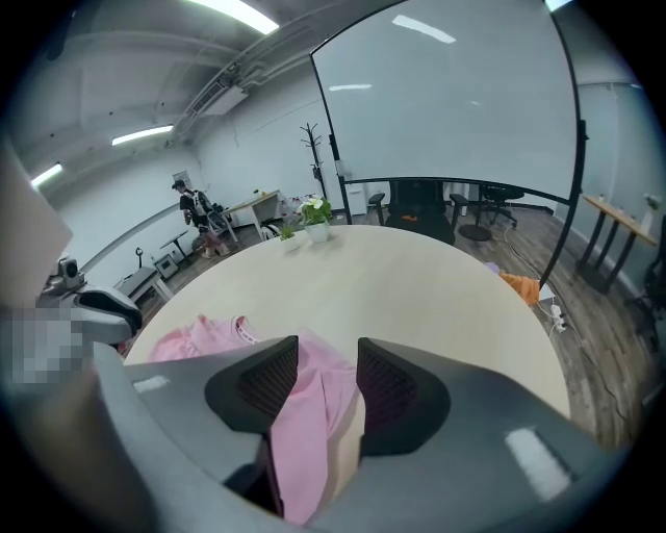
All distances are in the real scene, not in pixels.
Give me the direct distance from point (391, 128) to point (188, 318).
~107.9 centimetres
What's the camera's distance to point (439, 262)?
I'd say 30.3 centimetres.
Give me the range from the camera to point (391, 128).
Roughly 59.2 centimetres from the viewpoint.
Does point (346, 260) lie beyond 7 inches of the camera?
yes
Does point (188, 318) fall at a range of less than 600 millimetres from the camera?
yes
